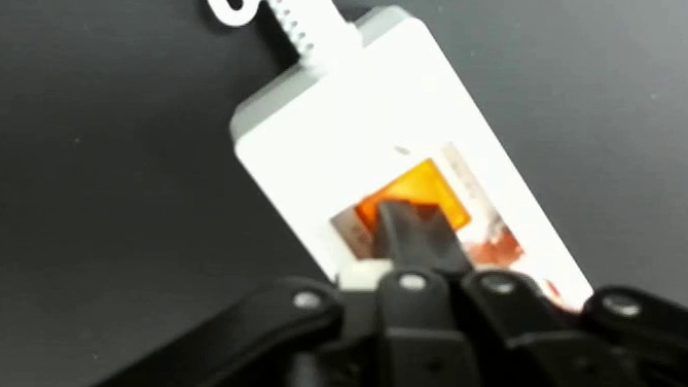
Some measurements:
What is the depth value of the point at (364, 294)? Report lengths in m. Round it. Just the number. 0.13
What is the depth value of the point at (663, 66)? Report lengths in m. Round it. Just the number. 0.21
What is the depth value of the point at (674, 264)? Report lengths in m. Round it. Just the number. 0.23
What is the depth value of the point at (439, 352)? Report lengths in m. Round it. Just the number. 0.10
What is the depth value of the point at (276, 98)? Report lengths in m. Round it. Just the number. 0.18
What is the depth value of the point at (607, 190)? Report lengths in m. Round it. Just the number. 0.22
